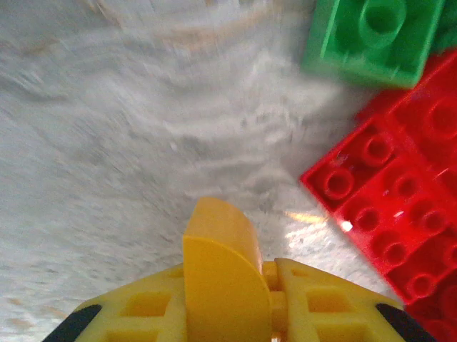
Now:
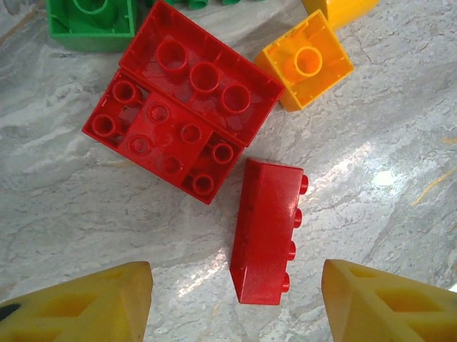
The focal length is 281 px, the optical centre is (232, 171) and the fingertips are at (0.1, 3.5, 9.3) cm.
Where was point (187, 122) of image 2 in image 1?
[433, 208]
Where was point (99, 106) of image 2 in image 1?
[333, 155]
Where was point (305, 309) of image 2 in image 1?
out of view
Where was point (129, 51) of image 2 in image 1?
[401, 103]
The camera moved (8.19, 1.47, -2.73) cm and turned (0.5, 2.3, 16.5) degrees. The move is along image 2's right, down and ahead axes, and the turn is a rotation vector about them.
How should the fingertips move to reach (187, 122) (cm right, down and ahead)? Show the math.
In image 1: (433, 208)
Lens distortion: small
Without the rotation = (433, 208) rotated by (-0.5, -2.3, -16.5) degrees = (419, 154)
Shift in x = 419 − 187 = 232 px
Pixels from centre = 419 − 232 = 187 px
Depth = (focal length × move right − pixels from centre × move ahead) / shift = (281 × 8.19 − 187 × (-2.73)) / 232 = (2301.39 − (-510.51)) / 232 = 2811.9 / 232 = 12.1 cm
Right of the camera = (x − centre x) × depth / focal length = (187 − 232) × 12.1 / 281 = -1.9 cm
Down from the camera = (y − centre y) × depth / focal length = (122 − 171) × 12.1 / 281 = -2.1 cm
Offset = (right, down, depth) − fingertips = (-1.9, -2.1, 12.1) − (0.1, 3.5, 9.3) = (-2.0, -5.6, 2.8) cm
Between the fingers? no
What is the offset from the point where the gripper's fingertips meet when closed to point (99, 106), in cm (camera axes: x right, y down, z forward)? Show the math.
In image 1: (333, 155)
Lens distortion: small
Without the rotation = (333, 155) rotated by (-0.5, -2.3, -16.5) degrees = (312, 132)
Shift in x = 312 − 99 = 213 px
Pixels from centre = 312 − 232 = 80 px
Depth = (focal length × move right − pixels from centre × move ahead) / shift = (281 × 8.19 − 80 × (-2.73)) / 213 = (2301.39 − (-218.4)) / 213 = 2519.79 / 213 = 11.8 cm
Right of the camera = (x − centre x) × depth / focal length = (99 − 232) × 11.8 / 281 = -5.6 cm
Down from the camera = (y − centre y) × depth / focal length = (106 − 171) × 11.8 / 281 = -2.7 cm
Offset = (right, down, depth) − fingertips = (-5.6, -2.7, 11.8) − (0.1, 3.5, 9.3) = (-5.7, -6.2, 2.5) cm
Between the fingers? no
